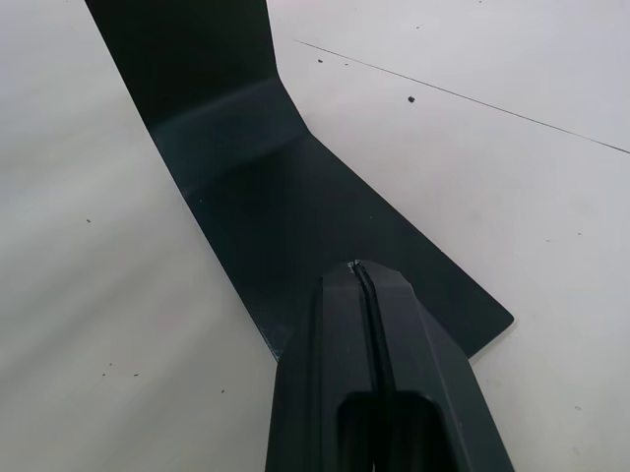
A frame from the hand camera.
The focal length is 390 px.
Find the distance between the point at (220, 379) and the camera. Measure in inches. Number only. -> 3.5
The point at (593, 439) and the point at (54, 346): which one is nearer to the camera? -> point at (593, 439)
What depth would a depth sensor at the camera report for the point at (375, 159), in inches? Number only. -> 5.2
